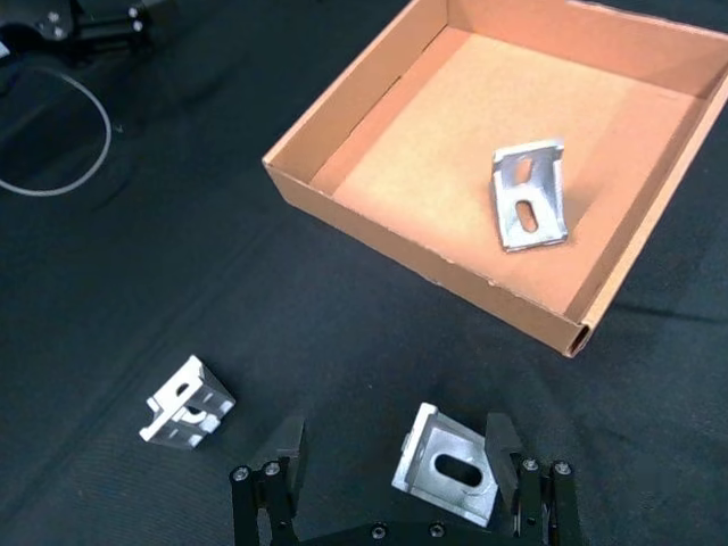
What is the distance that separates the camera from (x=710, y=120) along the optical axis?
22.5 centimetres

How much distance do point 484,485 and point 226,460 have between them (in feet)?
0.421

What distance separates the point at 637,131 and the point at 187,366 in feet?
1.003

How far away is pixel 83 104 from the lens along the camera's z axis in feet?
1.280

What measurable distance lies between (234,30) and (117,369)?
0.313 meters

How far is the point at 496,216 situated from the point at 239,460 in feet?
0.638

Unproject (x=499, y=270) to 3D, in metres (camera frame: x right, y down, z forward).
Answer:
(0.076, -0.002, 0.248)

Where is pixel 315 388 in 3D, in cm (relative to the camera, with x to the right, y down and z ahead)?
(-2.5, 6.1, 23.9)

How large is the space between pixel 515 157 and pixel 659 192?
7.0 cm

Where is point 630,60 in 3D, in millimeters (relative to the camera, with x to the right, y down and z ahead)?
(174, -139, 289)

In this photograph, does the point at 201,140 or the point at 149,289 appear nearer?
the point at 149,289

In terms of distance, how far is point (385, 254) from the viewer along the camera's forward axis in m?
0.268

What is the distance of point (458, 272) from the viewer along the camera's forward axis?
0.220 m

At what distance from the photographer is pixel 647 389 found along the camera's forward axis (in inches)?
8.24

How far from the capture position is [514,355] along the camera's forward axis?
22.8 centimetres

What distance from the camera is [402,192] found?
286mm

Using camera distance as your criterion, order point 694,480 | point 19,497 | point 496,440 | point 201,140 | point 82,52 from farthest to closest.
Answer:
point 201,140 > point 82,52 > point 19,497 > point 694,480 > point 496,440

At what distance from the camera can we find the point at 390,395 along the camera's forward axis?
0.755 feet

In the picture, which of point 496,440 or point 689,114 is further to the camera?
point 689,114

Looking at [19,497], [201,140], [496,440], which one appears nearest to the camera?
[496,440]

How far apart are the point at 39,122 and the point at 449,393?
414 mm

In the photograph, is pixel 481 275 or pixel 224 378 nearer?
pixel 481 275

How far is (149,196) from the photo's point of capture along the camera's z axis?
12.85 inches
